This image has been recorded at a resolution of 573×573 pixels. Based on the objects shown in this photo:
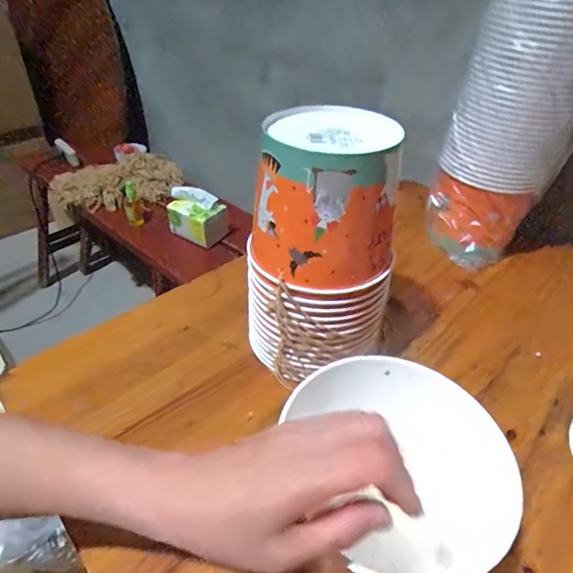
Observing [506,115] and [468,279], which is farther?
[468,279]

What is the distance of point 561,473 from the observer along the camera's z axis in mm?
427

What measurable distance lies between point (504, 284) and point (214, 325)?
47.4 cm

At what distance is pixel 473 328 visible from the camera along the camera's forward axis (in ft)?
1.927

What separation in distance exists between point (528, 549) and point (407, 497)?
26.2cm

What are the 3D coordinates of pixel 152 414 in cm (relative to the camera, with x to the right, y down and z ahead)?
(-14.5, 13.8, 44.9)

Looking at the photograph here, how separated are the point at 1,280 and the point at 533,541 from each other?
6.235ft

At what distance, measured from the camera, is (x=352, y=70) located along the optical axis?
2.598ft

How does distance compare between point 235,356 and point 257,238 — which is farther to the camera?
point 235,356

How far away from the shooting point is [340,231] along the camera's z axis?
38.0 cm

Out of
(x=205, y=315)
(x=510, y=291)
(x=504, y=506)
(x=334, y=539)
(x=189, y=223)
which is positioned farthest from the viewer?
(x=189, y=223)

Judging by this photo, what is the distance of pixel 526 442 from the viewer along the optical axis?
45.3 centimetres

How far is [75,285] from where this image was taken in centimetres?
169.2

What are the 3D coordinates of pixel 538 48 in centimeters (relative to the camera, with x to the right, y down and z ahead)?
(31.6, -29.9, 52.2)

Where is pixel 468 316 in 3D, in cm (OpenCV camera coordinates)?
(26.7, 4.5, 61.0)

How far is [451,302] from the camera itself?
64.0 centimetres

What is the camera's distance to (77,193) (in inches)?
47.12

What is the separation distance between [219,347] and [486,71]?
516 millimetres

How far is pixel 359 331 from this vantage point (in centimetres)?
46.3

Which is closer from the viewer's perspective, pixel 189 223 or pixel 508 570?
pixel 508 570

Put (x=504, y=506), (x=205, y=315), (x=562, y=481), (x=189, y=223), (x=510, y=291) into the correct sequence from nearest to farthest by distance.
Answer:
(x=504, y=506) → (x=562, y=481) → (x=205, y=315) → (x=510, y=291) → (x=189, y=223)

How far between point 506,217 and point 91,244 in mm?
1469

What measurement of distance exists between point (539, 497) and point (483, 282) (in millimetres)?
360
